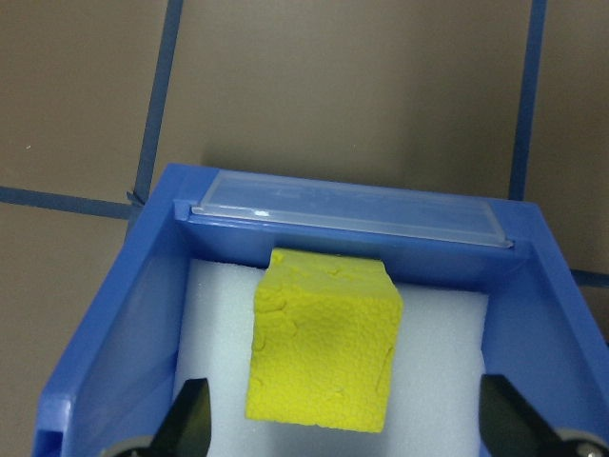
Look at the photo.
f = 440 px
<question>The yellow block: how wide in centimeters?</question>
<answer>about 5.7 cm</answer>
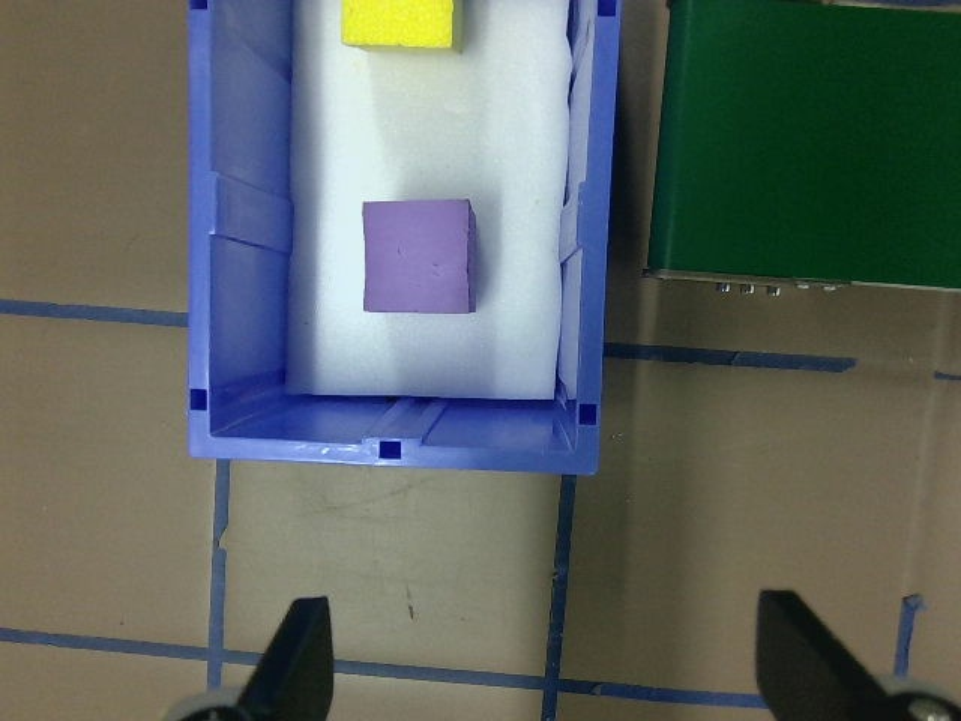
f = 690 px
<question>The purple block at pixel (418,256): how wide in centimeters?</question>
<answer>about 5.9 cm</answer>
